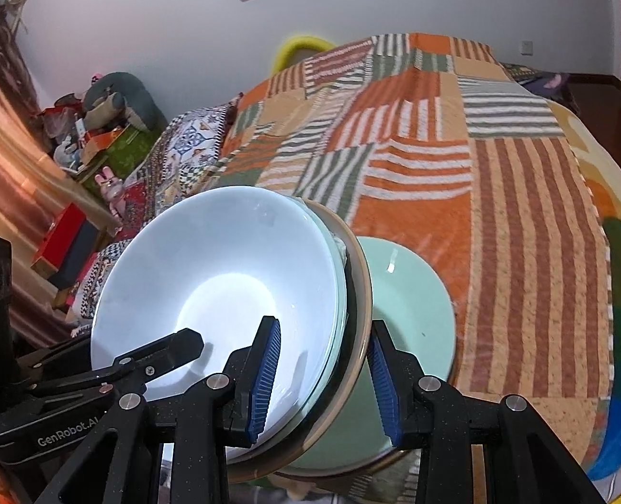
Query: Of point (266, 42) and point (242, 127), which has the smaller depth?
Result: Point (266, 42) and point (242, 127) differ in depth, and the closer of them is point (242, 127).
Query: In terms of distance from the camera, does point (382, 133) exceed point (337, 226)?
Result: yes
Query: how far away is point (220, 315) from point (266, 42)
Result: A straight line from point (266, 42) to point (220, 315) would be 59.8 inches long.
